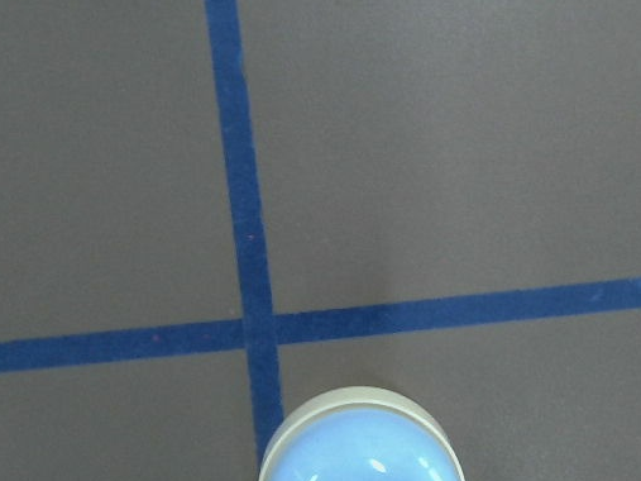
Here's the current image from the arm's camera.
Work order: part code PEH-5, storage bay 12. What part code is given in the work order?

The part code is PEH-5.

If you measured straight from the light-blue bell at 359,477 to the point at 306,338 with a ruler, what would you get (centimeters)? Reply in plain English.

Straight-line distance, the light-blue bell at 359,477 to the point at 306,338: 4.9 centimetres.

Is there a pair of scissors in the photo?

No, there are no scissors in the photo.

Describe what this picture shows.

A grey surface is marked with two crossing strips of dark blue tape, and a round, shiny light-blue object with a pale rim is partly in view at the bottom edge.

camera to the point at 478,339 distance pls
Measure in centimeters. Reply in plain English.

The range from the camera to the point at 478,339 is 18.9 centimetres.

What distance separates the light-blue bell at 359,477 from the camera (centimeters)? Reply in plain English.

The light-blue bell at 359,477 sits 15.6 centimetres from the camera.

